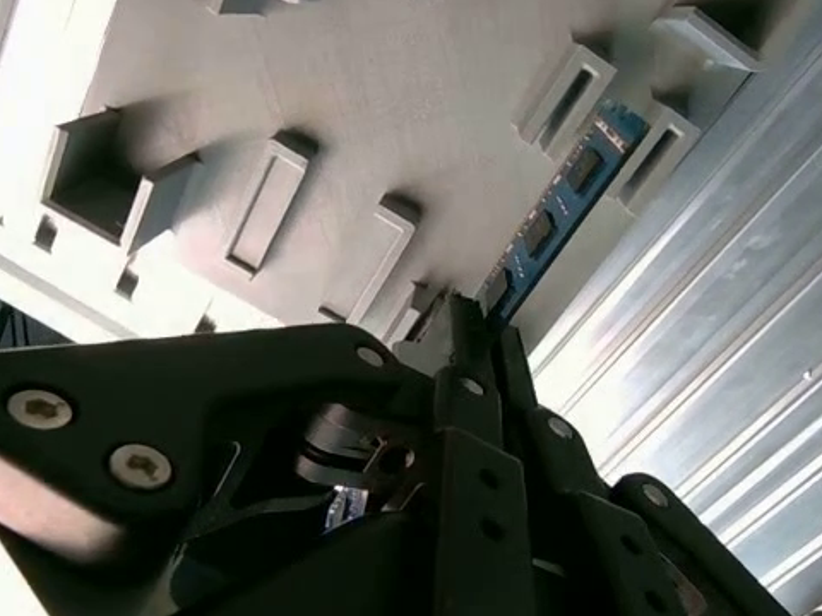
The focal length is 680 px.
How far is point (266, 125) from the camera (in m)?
0.260
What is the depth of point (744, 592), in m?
0.106
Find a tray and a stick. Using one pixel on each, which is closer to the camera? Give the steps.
Tray: pixel (394, 94), depth ≈ 25.1 cm
Stick: pixel (555, 211), depth ≈ 14.8 cm
Depths: 14.8 < 25.1
Closer to the camera: stick
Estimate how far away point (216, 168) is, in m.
0.271
